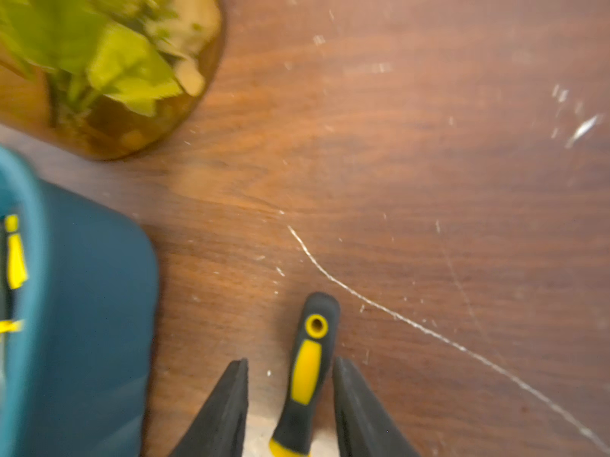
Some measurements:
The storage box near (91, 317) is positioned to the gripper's left.
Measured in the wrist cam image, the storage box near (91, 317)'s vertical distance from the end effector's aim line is 0.8 inches up.
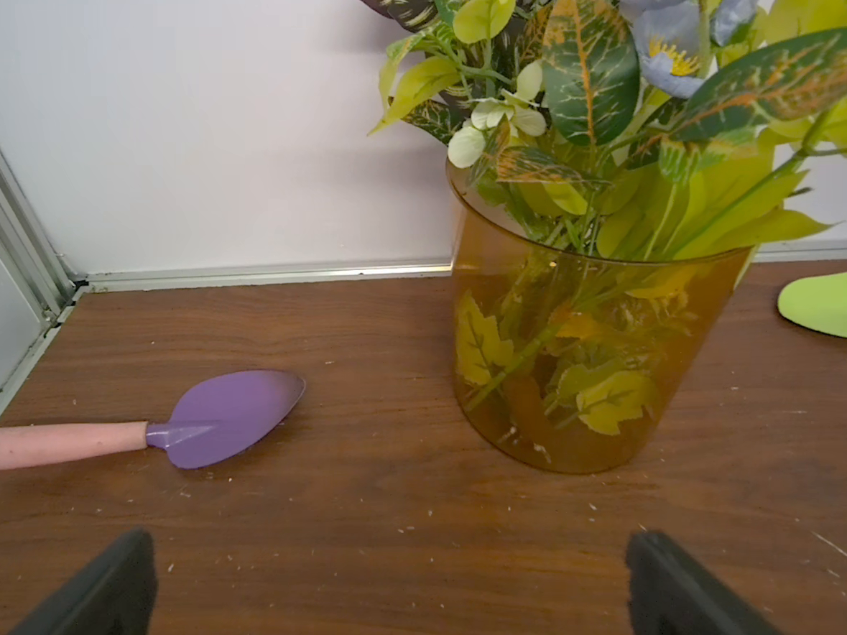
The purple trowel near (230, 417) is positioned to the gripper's left.
